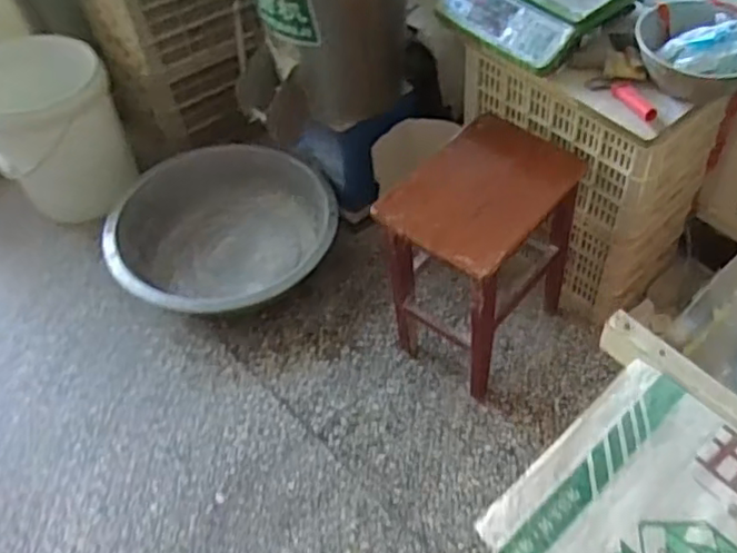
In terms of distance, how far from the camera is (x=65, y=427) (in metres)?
1.71

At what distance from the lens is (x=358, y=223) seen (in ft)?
6.10

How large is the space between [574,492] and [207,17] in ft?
4.96

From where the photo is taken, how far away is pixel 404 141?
180.0cm

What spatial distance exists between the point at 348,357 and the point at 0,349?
0.83 meters

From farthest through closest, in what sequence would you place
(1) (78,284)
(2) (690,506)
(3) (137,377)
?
(1) (78,284) → (3) (137,377) → (2) (690,506)

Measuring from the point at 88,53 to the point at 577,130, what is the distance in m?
1.19

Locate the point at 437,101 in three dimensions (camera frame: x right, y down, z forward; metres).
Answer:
(0.194, -0.472, 1.909)

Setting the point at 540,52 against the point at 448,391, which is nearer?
the point at 540,52

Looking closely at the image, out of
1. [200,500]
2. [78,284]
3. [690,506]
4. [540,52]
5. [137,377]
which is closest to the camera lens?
[690,506]

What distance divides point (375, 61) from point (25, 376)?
1.08m

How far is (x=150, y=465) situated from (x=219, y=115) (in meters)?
1.01

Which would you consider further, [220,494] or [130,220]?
[130,220]

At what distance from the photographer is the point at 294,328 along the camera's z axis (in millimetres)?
1746

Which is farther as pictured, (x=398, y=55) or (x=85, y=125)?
(x=85, y=125)

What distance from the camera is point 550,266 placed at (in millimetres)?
1587

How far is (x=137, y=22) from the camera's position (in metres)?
1.79

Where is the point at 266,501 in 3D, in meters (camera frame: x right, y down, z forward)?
(-0.201, 0.466, 1.522)

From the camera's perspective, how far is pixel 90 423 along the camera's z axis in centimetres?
170.4

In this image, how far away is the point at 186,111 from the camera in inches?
81.77

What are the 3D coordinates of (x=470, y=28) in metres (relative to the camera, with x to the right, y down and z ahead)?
(0.209, -0.496, 1.402)

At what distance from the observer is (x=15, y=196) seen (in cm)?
210.3

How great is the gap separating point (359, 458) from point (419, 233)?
1.841ft
